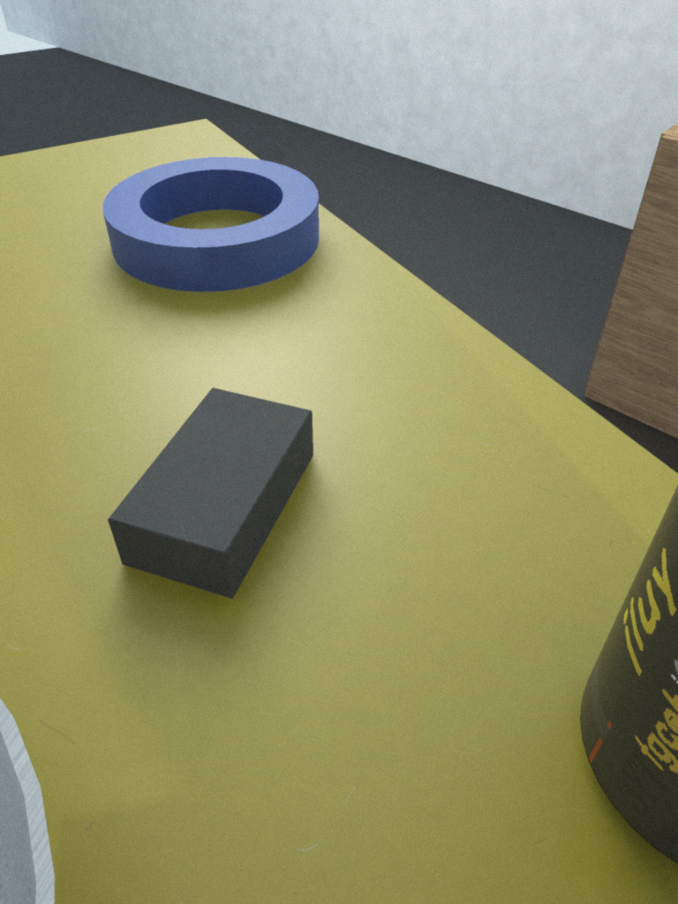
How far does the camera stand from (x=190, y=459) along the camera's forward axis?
236 mm

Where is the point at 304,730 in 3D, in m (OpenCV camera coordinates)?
(-0.009, 0.075, 0.192)

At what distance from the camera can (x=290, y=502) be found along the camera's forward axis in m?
0.253

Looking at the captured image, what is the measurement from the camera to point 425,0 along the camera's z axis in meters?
2.391

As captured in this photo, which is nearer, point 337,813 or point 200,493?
point 337,813

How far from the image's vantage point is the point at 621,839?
0.565ft

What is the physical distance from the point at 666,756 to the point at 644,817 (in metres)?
0.026

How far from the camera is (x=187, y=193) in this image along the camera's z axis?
16.34 inches

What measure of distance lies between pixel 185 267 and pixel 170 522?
0.575ft

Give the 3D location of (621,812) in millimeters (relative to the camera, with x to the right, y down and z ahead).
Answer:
(68, 86, 172)

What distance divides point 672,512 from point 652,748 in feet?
0.172

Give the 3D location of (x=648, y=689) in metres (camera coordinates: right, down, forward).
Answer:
(0.064, 0.049, 0.149)

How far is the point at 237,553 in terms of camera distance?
21.7cm

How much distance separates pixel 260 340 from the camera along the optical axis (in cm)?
32.7

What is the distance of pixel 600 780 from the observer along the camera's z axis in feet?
0.579

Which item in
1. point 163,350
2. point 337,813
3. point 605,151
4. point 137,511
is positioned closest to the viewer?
point 337,813

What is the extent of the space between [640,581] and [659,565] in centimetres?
1.3

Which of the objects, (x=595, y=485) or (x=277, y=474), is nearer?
(x=277, y=474)

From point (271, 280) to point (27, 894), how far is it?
290 mm

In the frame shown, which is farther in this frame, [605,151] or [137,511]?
[605,151]

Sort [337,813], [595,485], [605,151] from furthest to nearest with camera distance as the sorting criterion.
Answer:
1. [605,151]
2. [595,485]
3. [337,813]

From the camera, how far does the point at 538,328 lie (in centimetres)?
189.7

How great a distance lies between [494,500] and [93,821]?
0.517 ft
